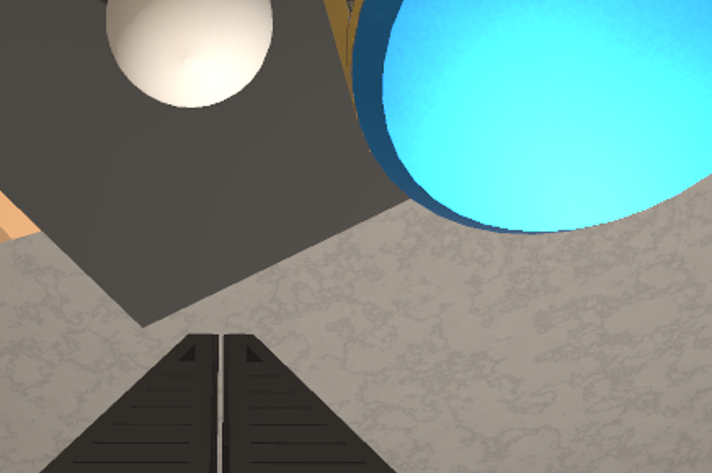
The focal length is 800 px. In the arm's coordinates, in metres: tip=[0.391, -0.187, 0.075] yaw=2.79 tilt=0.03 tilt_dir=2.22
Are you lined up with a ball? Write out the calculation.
Ball: at (188, 30)
Where the gripper would land: (213, 85)
Gap right in the image ~ -0.007 m
Gap up in the image ~ 0.037 m
Image right, in the arm's axes = (cos(yaw), sin(yaw)) = (cos(2.79), sin(2.79)) = (-0.939, 0.344)
Image up, in the arm's axes = (-sin(yaw), cos(yaw)) = (-0.344, -0.939)
Move = gap right * image right + gap up * image up = -0.007 * (-0.939, 0.344) + 0.037 * (-0.344, -0.939) = (-0.006, -0.037) m
Goal = tip + move = (0.391, -0.187) + (-0.006, -0.037) = (0.385, -0.224) m
Length of the move = sqrt((-0.006)**2 + (-0.037)**2) = 0.037 m
Lined up (within 0.02 m)? 0.037 >= 0.02, so no
